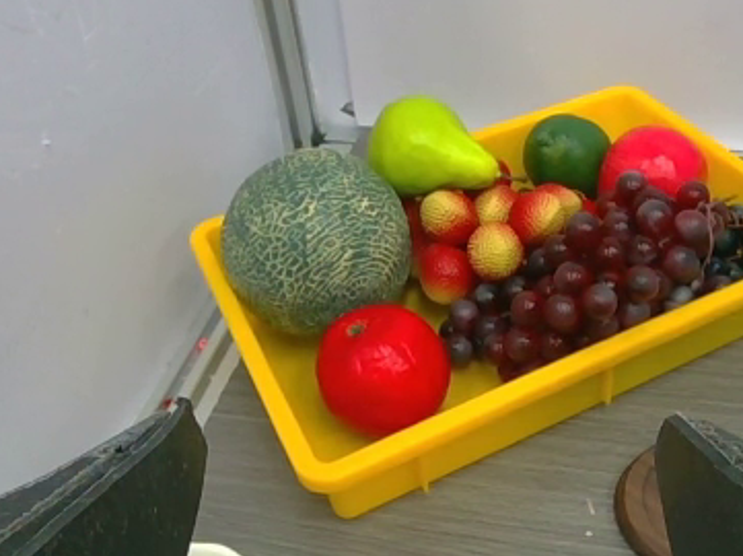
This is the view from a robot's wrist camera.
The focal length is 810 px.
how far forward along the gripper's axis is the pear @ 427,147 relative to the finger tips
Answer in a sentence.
The fingertips would come level with the pear @ 427,147 after a forward move of 34.5 centimeters.
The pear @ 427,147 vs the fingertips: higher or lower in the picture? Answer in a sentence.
In the picture, the pear @ 427,147 appears higher than the fingertips.
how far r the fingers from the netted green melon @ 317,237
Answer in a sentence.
Measured at the fingertips, my distance to the netted green melon @ 317,237 is 33.4 centimeters.
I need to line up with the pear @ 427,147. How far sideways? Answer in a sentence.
Centering the tool tip on the pear @ 427,147 calls for a sideways translation of 1.0 centimeters to the left.
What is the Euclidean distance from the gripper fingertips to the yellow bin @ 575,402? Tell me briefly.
Distance from the fingertips to the yellow bin @ 575,402: 33.7 centimeters.
